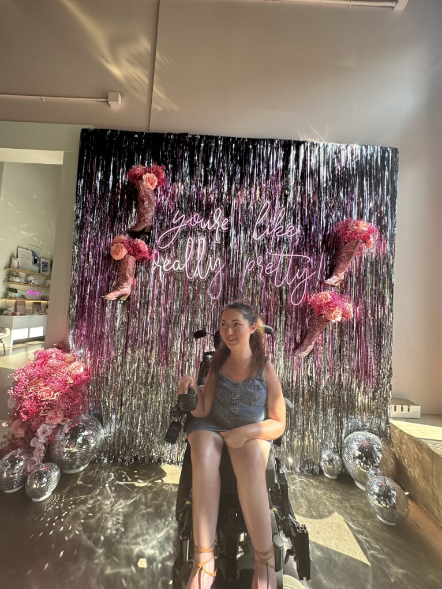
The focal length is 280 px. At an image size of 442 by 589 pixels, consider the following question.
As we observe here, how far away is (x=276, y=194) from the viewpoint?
2589mm

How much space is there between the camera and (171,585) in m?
1.47

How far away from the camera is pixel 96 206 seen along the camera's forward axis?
8.60 feet

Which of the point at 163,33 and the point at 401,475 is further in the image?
the point at 163,33

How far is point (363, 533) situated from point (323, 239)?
7.26ft

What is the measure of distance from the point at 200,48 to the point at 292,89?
1.02 metres

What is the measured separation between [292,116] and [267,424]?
2809mm

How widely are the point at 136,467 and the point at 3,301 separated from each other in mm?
5251

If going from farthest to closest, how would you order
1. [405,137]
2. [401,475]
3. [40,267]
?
[40,267], [405,137], [401,475]

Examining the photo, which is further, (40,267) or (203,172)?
(40,267)

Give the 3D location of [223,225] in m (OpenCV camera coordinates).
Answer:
(0.02, -0.63, 2.55)

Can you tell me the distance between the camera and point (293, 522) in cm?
152

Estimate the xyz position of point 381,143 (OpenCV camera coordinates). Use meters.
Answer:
(1.59, -1.49, 2.74)

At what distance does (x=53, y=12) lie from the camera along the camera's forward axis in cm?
289

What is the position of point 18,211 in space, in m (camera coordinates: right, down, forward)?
(-4.21, -1.73, 5.76)

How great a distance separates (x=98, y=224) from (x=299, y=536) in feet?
9.00

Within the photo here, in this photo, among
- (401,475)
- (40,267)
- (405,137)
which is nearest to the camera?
(401,475)

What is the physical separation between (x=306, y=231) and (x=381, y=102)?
1572 millimetres

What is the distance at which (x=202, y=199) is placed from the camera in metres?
2.58

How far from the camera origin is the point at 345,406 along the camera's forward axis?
2.51m

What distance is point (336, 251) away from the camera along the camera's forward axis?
254 cm

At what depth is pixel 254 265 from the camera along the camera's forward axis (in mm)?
2535
